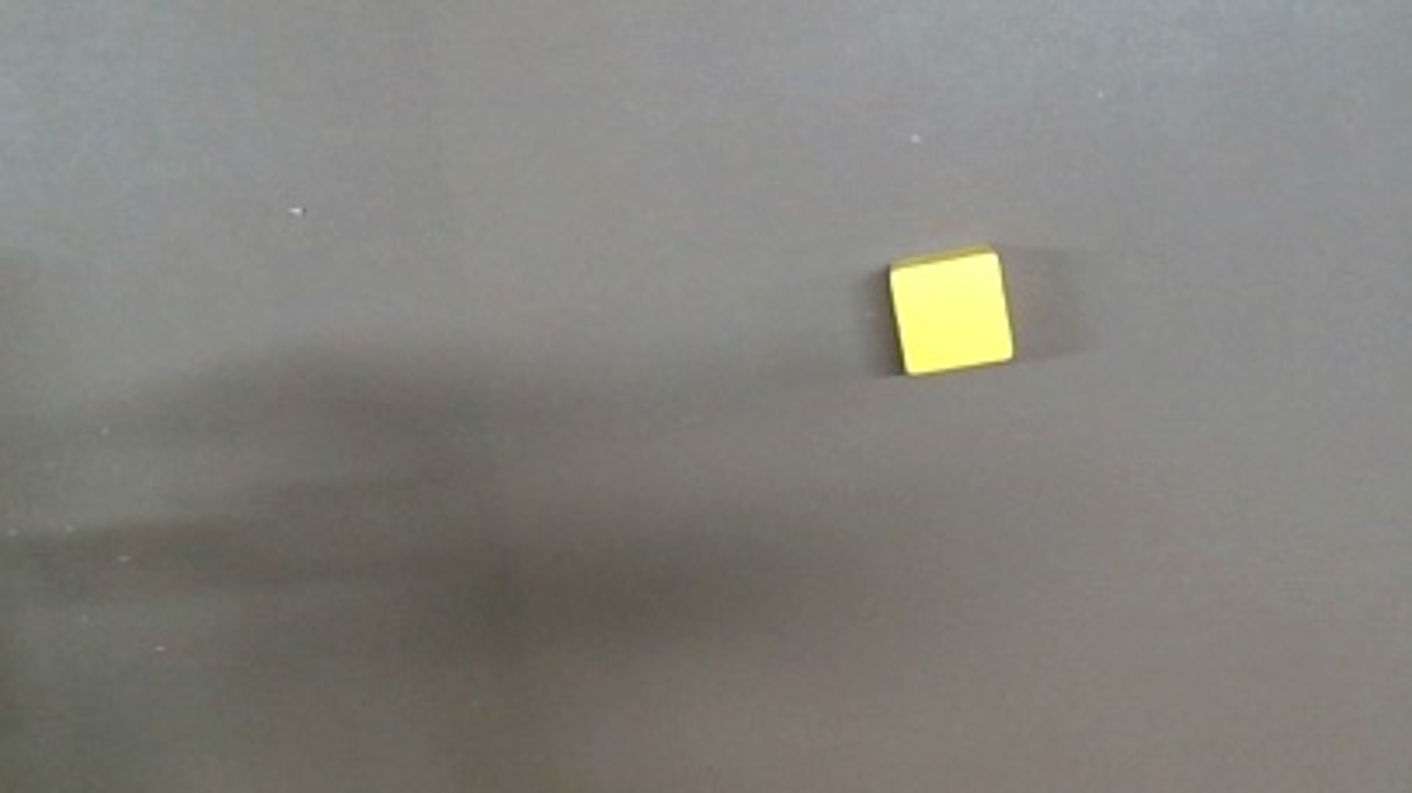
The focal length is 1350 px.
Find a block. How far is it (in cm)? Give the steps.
Pixel: (954, 314)
Edge pixels: (942, 257), (960, 366)
Apparent size = √((960 - 942)² + (366 - 257)²) = 110 px
Actual size ≈ 5.2 cm
Depth = focal length · actual size / apparent size = 1350 · 5.2 / 110 = 63.8 cm
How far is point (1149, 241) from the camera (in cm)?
64.7
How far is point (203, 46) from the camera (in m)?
0.675
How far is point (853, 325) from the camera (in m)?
0.668
